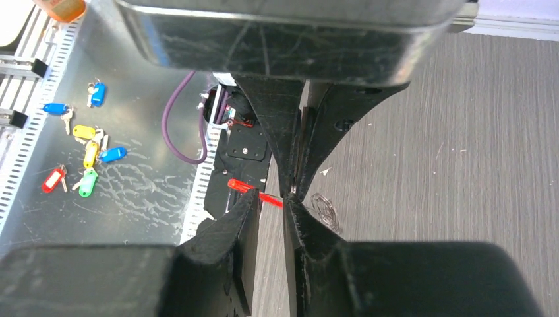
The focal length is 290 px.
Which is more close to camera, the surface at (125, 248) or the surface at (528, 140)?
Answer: The surface at (125, 248)
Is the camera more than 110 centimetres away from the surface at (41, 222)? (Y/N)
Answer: N
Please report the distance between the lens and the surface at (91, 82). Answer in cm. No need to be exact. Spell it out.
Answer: Fifty-eight centimetres
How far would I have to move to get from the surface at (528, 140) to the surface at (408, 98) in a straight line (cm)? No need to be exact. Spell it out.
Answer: Twenty-one centimetres
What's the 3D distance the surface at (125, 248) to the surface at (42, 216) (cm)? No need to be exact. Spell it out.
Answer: Sixty-four centimetres
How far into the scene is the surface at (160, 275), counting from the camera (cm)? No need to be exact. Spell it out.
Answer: Three centimetres
